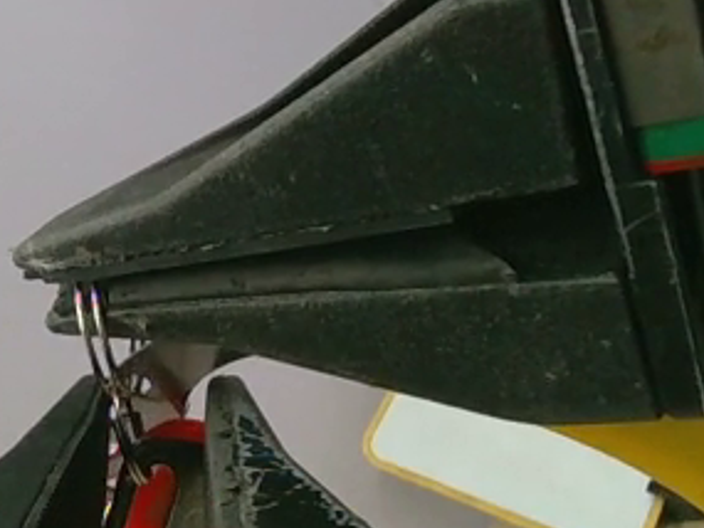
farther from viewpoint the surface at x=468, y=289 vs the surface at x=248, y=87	The surface at x=248, y=87.
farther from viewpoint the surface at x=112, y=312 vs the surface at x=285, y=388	The surface at x=285, y=388.
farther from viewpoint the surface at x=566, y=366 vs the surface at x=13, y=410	The surface at x=13, y=410.
